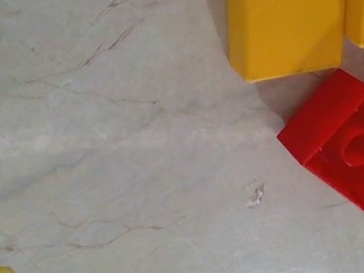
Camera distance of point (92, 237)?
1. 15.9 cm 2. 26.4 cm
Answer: 1
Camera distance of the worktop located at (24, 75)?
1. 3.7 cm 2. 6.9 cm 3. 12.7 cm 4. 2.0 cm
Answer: 3
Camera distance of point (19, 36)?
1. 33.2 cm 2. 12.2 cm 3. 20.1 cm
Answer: 2
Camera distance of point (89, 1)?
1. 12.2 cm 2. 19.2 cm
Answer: 1
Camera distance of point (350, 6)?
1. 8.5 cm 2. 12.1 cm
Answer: 2
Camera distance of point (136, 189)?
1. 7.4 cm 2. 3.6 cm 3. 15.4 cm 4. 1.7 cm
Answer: 3
